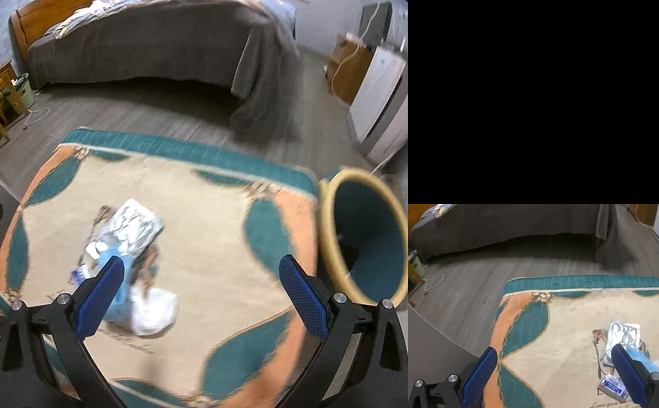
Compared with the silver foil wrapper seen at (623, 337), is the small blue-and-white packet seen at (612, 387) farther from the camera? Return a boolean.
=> false
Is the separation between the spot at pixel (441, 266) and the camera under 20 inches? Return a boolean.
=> false
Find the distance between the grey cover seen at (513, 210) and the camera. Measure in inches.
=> 26.8 inches
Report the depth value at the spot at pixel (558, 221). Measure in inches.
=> 25.5 inches
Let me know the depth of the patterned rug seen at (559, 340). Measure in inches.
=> 10.4 inches
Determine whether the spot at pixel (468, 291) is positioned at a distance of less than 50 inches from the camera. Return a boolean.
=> true
